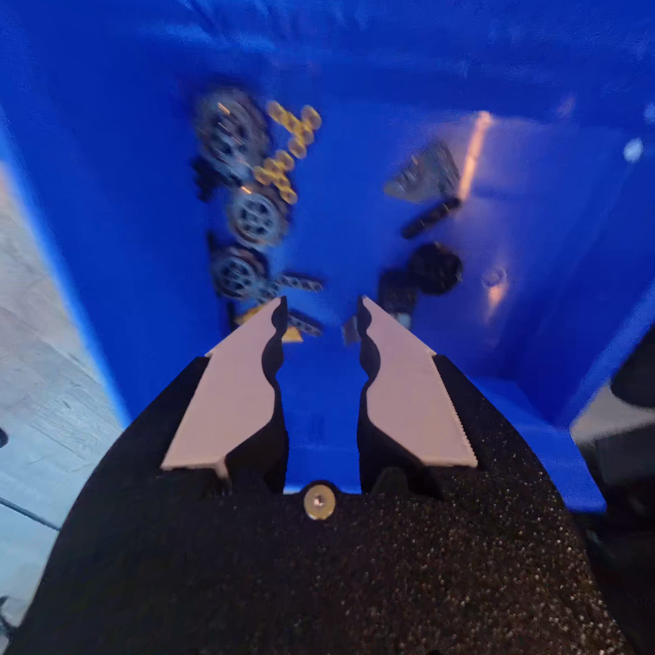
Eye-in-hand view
**Question:** How far away from the viewer does the spot at (415, 244) sit? Reply in plain English.
**Answer:** The range from the camera to the spot at (415, 244) is 18.9 cm.

**Question:** Give me the direct distance from the spot at (561, 118) to the spot at (415, 244). Reply in plain English.
**Answer:** Measured in 3D, the distance from the spot at (561, 118) to the spot at (415, 244) is 9.4 cm.

**Question:** How far from the camera would you say the spot at (602, 351) is? Reply in plain English.
**Answer:** Along the camera's viewing axis, the spot at (602, 351) is 17.8 cm out.

**Question:** depth check: the spot at (38, 452) vs the spot at (561, 118), which is farther
Reply in plain English.
**Answer:** Seen from the camera, of the spot at (38, 452) and the spot at (561, 118) the further one is the spot at (38, 452).

**Question:** how much behind the spot at (51, 73) is the spot at (537, 319)
Reply in plain English.
**Answer:** The additional distance from the camera to the spot at (537, 319), beyond the spot at (51, 73), is 13.3 cm.

**Question:** depth of the spot at (616, 279)
Reply in plain English.
**Answer:** The range from the camera to the spot at (616, 279) is 17.1 cm.

**Question:** distance the spot at (616, 279) and the spot at (537, 319)
Reply in plain English.
**Answer:** The straight-line distance between the spot at (616, 279) and the spot at (537, 319) is 5.4 cm.

